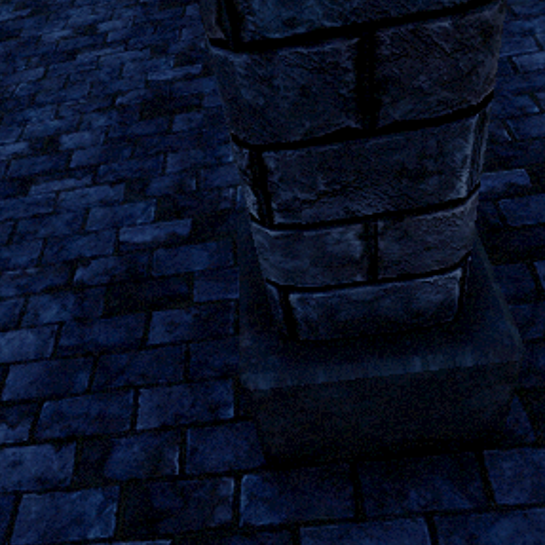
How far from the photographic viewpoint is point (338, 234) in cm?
134

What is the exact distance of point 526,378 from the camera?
2032 millimetres

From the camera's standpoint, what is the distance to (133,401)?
218 cm

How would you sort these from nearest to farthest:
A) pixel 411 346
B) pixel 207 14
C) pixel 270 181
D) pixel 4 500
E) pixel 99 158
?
1. pixel 207 14
2. pixel 270 181
3. pixel 411 346
4. pixel 4 500
5. pixel 99 158

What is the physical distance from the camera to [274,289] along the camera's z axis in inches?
59.4

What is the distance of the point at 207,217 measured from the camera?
285 cm

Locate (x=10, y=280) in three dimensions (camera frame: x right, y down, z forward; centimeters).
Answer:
(-121, 4, 274)

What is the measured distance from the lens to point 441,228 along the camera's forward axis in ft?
4.44

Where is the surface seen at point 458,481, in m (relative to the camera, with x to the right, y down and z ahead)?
(0.55, 0.63, 1.82)

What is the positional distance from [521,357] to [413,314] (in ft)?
0.94

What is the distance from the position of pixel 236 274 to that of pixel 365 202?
4.37ft

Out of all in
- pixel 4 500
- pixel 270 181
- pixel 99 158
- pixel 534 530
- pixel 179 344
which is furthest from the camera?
pixel 99 158

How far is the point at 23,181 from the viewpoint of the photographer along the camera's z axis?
329 cm

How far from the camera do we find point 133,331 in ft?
7.93

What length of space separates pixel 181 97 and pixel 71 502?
2490 millimetres

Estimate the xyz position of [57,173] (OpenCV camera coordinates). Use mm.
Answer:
(-1180, -534, 3294)

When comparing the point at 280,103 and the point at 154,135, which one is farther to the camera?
the point at 154,135

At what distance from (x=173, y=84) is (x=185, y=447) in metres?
2.50

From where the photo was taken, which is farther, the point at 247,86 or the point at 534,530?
the point at 534,530

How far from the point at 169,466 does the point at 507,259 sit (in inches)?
58.6

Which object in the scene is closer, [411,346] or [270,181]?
[270,181]

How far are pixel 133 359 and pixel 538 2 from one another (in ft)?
10.5

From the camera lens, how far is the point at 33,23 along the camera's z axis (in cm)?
483
